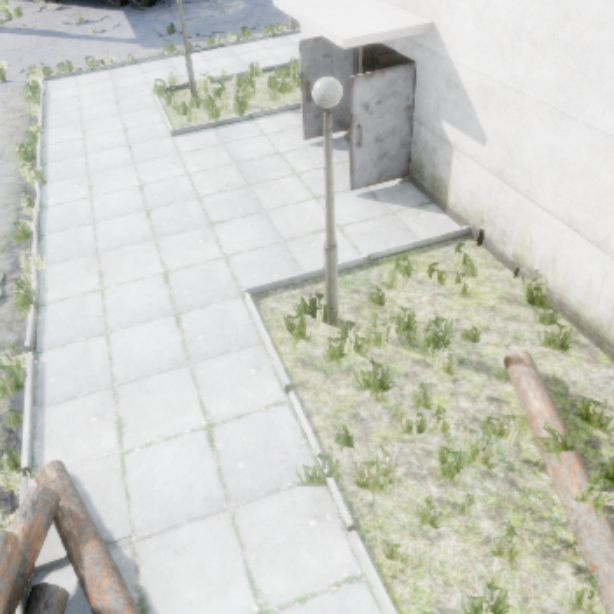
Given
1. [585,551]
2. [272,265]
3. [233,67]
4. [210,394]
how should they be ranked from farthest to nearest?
[233,67] → [272,265] → [210,394] → [585,551]

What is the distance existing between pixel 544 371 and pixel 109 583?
5245 mm

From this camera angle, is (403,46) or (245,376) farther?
(403,46)

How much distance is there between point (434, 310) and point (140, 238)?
499cm

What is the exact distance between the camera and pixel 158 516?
6009 mm

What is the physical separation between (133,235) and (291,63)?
27.3 ft

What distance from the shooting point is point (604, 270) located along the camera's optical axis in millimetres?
6956

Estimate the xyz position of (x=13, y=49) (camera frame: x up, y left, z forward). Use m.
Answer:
(9.57, 11.00, 18.52)

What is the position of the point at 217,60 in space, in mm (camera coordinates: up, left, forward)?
(7730, 2789, 16258)

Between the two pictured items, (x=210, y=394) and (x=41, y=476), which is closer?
(x=41, y=476)

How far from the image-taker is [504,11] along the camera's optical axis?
268 inches

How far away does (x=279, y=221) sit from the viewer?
9.73 m

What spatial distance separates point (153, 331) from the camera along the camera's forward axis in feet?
25.8

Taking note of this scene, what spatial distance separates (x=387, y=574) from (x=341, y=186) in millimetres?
6712

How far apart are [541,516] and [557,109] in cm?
438

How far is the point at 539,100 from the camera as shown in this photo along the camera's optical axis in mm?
6858

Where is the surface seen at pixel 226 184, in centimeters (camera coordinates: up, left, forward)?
(245, 161, 1071)

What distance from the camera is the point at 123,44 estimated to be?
59.5 feet

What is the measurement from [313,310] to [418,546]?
3.10 metres

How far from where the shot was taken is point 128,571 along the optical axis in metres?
5.64

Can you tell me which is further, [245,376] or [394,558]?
[245,376]

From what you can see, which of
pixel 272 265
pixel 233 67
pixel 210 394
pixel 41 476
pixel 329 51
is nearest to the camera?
pixel 41 476

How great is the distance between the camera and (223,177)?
1092cm
